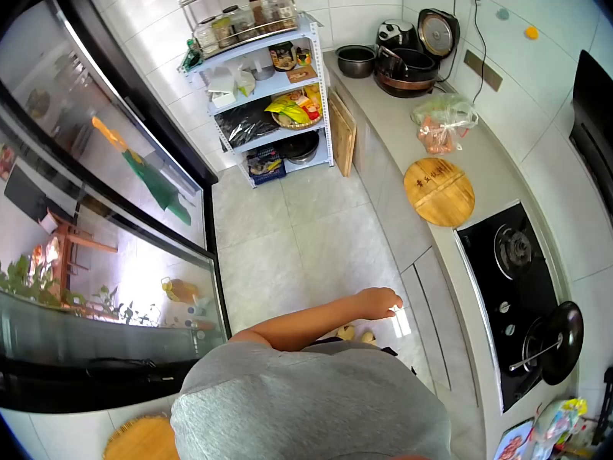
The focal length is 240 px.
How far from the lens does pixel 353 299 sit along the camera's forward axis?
461mm

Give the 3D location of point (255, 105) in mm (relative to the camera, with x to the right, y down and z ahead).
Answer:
(-341, -822, 1383)

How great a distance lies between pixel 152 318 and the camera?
1210mm

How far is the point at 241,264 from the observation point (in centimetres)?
164.6

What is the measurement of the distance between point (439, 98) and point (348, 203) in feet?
3.17

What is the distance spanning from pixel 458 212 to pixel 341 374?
0.77 meters

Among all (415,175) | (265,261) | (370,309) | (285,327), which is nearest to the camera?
(285,327)

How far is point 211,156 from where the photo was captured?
177.2cm

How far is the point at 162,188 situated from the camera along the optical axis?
1366 mm

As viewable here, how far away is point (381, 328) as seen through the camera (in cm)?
135.0

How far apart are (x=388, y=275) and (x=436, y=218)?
792mm

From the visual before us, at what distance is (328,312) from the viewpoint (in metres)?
0.44

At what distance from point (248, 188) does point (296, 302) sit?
101.0 cm

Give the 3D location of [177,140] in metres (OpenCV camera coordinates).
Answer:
(-0.942, -0.648, 1.442)

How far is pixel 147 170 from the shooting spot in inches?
46.51

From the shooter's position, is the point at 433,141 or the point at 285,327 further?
the point at 433,141

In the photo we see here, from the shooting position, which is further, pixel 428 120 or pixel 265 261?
pixel 265 261

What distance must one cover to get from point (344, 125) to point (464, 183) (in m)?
0.88

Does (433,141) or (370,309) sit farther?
(433,141)

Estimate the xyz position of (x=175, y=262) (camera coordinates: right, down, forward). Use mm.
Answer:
(-1050, 261, 1668)

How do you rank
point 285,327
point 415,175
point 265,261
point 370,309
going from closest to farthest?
point 285,327
point 370,309
point 415,175
point 265,261

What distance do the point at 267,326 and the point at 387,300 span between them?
0.26 m

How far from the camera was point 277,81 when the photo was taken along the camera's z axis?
3.678 ft
